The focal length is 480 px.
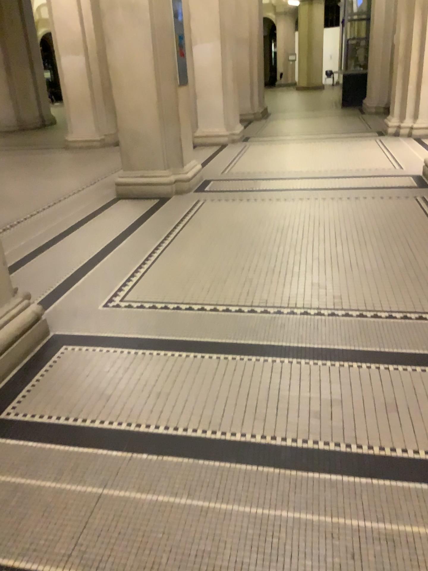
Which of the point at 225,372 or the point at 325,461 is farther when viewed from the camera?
the point at 225,372

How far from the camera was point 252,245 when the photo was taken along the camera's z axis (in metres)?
3.84

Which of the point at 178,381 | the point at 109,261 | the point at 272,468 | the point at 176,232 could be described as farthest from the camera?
the point at 176,232

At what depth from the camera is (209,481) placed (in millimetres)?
1670

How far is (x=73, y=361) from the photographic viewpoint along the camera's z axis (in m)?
2.44

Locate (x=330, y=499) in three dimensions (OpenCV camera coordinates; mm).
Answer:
(386, 727, 1577)

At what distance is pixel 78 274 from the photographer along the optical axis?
11.5ft

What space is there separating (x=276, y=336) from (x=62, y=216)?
10.5 feet

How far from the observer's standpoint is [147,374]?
2.30 metres

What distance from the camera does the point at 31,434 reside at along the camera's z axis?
76.7 inches

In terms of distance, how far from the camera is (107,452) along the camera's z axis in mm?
1830

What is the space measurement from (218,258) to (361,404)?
6.05 feet

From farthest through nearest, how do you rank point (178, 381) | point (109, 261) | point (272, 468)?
1. point (109, 261)
2. point (178, 381)
3. point (272, 468)

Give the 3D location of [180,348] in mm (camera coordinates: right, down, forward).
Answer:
(-170, 359, 2500)

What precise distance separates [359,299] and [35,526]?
210 cm

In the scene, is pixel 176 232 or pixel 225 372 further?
pixel 176 232

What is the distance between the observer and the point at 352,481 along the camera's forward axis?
1.64m

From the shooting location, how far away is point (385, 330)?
2.54 meters

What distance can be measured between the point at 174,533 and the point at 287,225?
3.16 meters

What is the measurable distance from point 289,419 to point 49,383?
114 centimetres

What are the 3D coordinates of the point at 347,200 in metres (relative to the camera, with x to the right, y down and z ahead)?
(1.36, -0.79, 4.83)

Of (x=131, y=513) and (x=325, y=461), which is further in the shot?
(x=325, y=461)

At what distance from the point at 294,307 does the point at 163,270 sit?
1090mm
